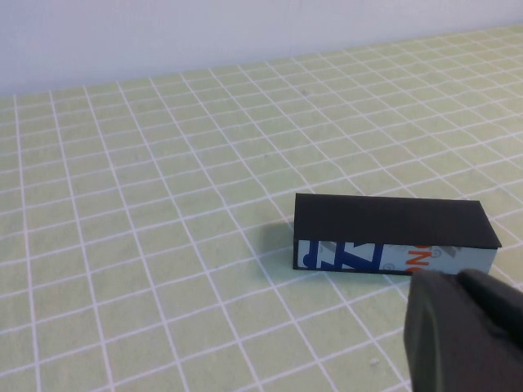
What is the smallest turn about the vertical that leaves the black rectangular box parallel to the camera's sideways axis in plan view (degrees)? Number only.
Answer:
5
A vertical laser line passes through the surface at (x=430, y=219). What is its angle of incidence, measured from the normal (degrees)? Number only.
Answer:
1
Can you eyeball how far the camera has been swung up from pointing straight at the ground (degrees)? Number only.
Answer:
53
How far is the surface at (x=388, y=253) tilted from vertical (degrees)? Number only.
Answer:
4
